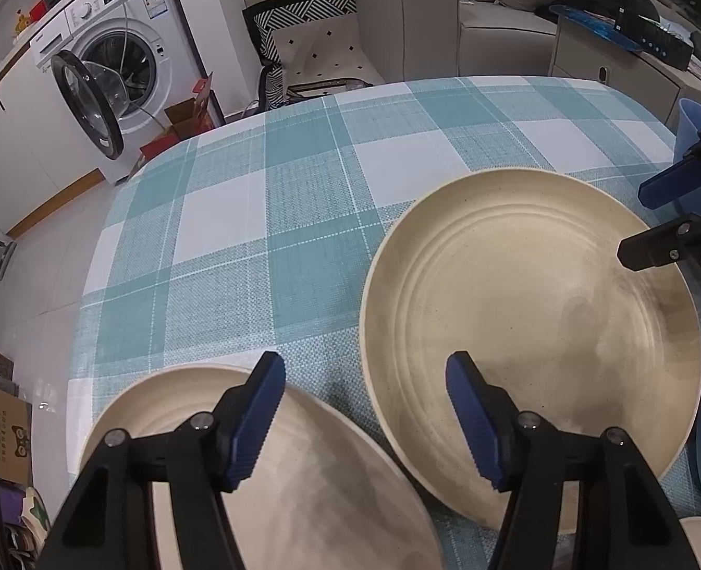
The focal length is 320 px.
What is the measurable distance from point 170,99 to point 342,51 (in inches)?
35.72

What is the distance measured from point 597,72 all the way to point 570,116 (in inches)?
21.22

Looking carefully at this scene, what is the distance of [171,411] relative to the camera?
0.456 feet

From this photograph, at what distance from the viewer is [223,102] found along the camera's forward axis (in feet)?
3.250

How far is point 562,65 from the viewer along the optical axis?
0.566 m

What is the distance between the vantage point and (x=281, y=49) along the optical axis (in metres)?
1.237

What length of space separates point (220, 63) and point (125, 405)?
1.154m

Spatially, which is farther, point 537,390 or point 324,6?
point 324,6

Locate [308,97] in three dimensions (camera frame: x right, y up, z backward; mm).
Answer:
(-178, 745, -1116)

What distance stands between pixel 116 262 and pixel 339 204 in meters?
0.194

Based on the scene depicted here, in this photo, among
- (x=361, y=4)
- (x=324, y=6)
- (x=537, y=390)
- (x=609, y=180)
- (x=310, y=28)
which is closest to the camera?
(x=537, y=390)

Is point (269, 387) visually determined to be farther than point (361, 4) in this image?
No

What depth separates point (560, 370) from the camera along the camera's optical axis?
0.130m

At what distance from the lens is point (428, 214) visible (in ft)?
0.543

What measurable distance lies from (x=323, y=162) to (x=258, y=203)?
59 millimetres

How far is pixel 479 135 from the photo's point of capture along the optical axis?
0.229 m

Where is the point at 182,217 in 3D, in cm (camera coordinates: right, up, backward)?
(-13.5, 5.3, -22.7)

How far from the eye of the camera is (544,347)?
0.454 ft

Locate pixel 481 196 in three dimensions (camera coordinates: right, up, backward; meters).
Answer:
(0.078, 0.052, -0.173)

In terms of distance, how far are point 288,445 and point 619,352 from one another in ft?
0.579

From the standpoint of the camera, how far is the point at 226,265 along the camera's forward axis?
19.5 cm

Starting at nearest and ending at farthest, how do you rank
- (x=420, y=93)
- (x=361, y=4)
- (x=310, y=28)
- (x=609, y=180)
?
1. (x=609, y=180)
2. (x=420, y=93)
3. (x=361, y=4)
4. (x=310, y=28)
